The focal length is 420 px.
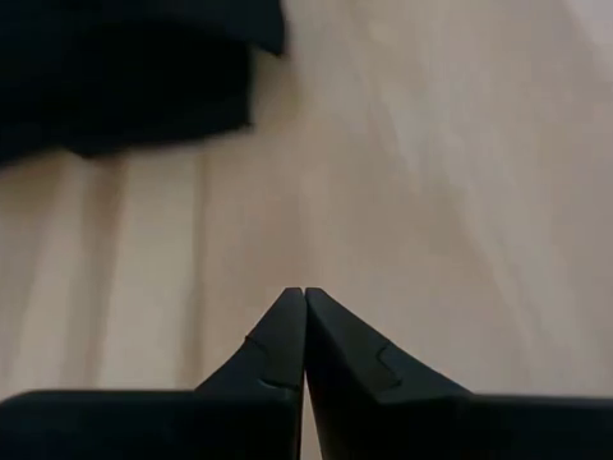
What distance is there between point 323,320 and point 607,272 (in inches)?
4.78

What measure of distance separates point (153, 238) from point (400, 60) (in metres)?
0.15

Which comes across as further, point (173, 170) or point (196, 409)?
point (173, 170)

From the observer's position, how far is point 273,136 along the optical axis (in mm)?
211

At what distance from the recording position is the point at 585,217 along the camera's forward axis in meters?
0.16

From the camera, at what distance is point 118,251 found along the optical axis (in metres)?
0.20

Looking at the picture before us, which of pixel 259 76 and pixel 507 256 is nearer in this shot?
pixel 507 256

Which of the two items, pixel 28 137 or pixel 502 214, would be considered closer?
pixel 502 214

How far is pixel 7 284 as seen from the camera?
7.82 inches

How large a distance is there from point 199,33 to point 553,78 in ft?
0.56

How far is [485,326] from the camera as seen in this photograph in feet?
0.50

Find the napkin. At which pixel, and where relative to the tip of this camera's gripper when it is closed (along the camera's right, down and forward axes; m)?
(49, 77), offset (-0.136, -0.101, 0.096)

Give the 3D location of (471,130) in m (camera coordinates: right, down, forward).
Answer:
(0.072, -0.044, 0.190)

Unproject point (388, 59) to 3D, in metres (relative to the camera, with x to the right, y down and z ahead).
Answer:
(0.042, -0.089, 0.220)

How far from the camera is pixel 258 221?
18.9 cm

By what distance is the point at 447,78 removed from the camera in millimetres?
207

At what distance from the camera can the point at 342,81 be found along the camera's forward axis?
0.720ft

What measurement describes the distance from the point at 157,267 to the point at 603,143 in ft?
0.64
